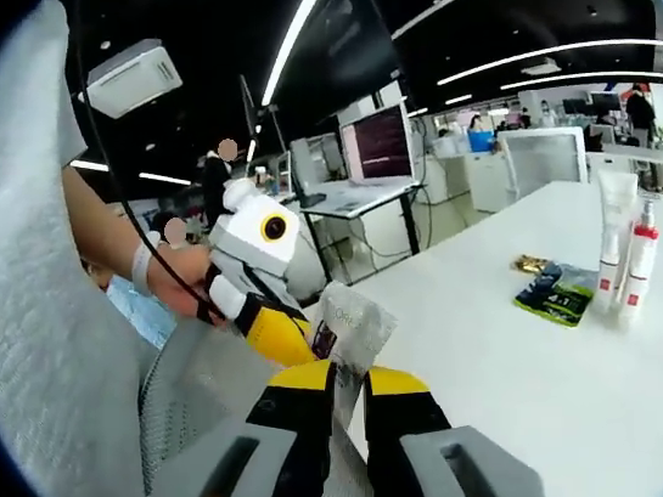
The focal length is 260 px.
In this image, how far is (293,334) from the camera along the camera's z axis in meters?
0.143

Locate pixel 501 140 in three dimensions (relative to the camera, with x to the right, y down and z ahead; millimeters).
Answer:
(783, -507, 929)

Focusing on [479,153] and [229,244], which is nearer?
[229,244]

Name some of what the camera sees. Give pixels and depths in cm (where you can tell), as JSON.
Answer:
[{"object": "white tube", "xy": [613, 231]}, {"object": "white sachet", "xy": [355, 321], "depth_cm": 12.0}, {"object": "small gold packet", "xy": [534, 264], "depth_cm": 35.6}, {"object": "white table", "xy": [516, 391], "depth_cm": 17.9}, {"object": "dark green packet", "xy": [556, 288], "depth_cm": 27.3}, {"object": "red-capped white bottle", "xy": [641, 260]}]

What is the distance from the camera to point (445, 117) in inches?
186.99

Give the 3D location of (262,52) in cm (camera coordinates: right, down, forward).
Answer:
(-83.4, -220.9, 222.4)

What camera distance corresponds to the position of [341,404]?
115 mm

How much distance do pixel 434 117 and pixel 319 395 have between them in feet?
19.889

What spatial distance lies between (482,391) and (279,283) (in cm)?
23.5

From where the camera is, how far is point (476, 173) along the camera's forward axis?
244.1 cm

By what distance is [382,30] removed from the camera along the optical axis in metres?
0.423

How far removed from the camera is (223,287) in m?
0.169

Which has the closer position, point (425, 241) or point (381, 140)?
point (381, 140)

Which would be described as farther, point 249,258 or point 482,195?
point 482,195

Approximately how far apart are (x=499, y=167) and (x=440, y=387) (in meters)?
2.573

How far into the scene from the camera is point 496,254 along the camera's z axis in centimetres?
44.0

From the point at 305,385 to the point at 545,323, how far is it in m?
0.323

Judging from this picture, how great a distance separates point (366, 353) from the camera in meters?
0.112
